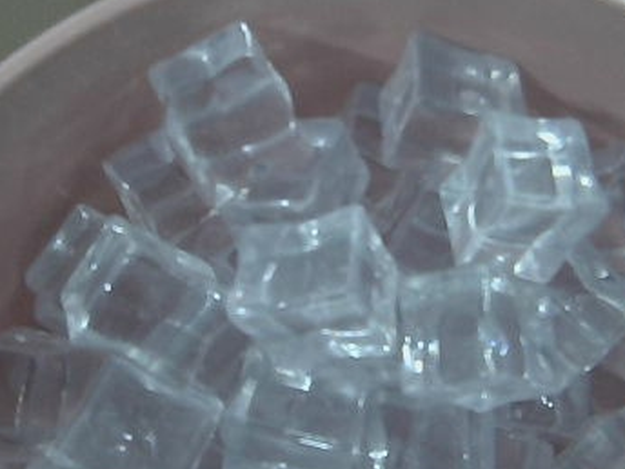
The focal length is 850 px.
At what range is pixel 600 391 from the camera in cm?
18.4

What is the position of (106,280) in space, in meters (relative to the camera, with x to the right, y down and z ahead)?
(-0.039, 0.009, 0.161)

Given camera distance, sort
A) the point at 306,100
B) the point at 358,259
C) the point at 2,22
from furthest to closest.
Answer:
the point at 2,22 → the point at 306,100 → the point at 358,259

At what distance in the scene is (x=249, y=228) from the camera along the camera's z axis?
0.159 meters

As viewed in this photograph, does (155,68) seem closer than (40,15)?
Yes

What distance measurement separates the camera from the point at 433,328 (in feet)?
0.526

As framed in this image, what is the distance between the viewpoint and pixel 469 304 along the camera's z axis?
161mm

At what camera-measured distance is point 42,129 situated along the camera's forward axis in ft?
0.488

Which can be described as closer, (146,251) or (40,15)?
(146,251)

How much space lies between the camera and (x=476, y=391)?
6.36 inches

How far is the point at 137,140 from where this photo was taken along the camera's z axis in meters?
0.171

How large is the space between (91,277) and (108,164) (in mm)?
24

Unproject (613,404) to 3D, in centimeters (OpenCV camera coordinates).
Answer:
(6.4, 3.6, 18.5)

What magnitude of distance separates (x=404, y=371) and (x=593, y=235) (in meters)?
0.048

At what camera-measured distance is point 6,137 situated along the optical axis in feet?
0.463

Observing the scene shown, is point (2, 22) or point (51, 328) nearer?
point (51, 328)

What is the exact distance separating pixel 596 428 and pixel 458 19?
0.294 ft

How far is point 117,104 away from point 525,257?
0.274 feet

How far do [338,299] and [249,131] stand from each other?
1.37 inches

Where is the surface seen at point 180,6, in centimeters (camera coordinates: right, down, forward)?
(-2.2, -3.9, 14.2)

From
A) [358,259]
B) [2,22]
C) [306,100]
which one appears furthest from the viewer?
[2,22]

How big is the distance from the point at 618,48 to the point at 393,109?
4.4 centimetres

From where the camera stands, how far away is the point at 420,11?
6.33 inches
